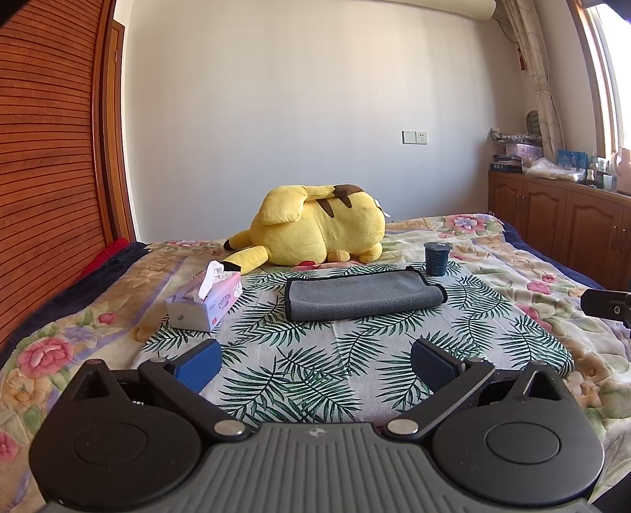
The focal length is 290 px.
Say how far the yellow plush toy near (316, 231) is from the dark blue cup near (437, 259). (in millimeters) 322 millimeters.
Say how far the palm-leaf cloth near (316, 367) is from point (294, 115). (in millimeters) 1586 millimeters.
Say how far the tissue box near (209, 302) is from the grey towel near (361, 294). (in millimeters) 270 millimeters.
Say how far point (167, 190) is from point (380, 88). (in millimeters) 1475 millimeters.
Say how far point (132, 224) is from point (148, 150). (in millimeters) 496 millimeters.
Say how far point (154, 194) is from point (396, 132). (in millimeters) 1582 millimeters.
